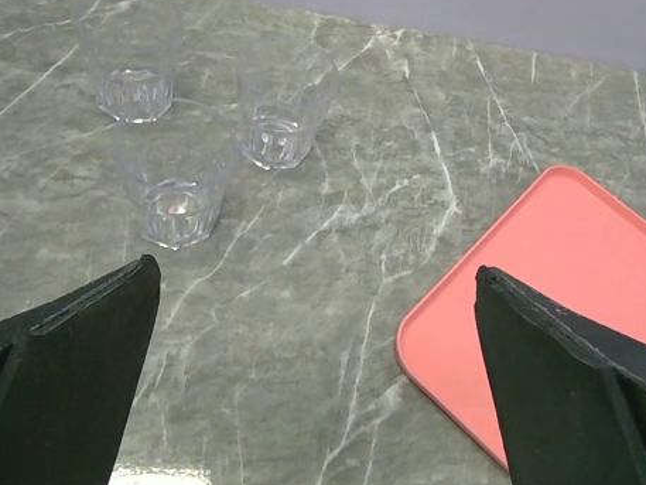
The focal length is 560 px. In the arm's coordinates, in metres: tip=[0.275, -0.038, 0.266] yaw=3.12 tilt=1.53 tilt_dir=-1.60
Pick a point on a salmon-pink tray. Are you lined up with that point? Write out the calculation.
Salmon-pink tray: pixel (570, 241)
Going straight down, the gripper lands at: (232, 476)
Gap right in the picture ≈ 0.291 m
Gap up in the picture ≈ 0.221 m
Picture right, in the arm's axes = (cos(yaw), sin(yaw)) = (cos(3.12), sin(3.12)) = (-1.000, 0.022)
Picture up, in the arm's axes = (-sin(yaw), cos(yaw)) = (-0.022, -1.000)
Move = gap right × picture right + gap up × picture up = 0.291 × (-1.000, 0.022) + 0.221 × (-0.022, -1.000) = (-0.296, -0.215) m
New position = tip + move = (0.275, -0.038) + (-0.296, -0.215) = (-0.021, -0.253) m
Length of the move = √((-0.296)² + (-0.215)²) = 0.366 m
Lined up (within 0.02 m)? 0.366 ≥ 0.02, so no
